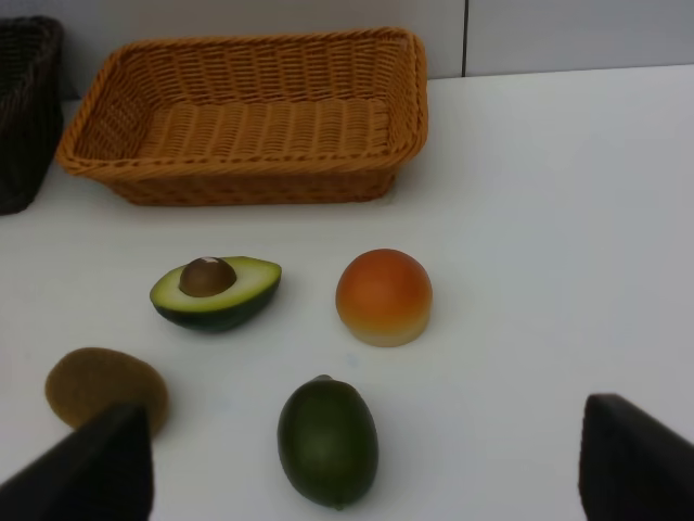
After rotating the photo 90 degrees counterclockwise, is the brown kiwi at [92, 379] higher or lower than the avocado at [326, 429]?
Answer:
lower
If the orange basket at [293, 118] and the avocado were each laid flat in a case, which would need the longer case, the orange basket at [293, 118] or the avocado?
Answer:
the orange basket
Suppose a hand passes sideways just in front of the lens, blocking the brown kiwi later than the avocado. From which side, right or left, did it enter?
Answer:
right
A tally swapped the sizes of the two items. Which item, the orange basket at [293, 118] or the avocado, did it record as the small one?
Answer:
the orange basket
